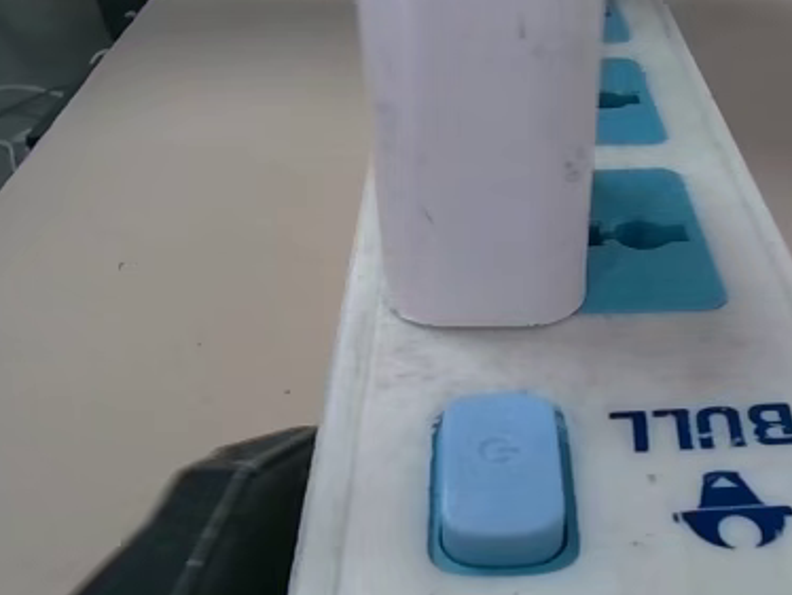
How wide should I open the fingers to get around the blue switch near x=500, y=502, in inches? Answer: 0.5
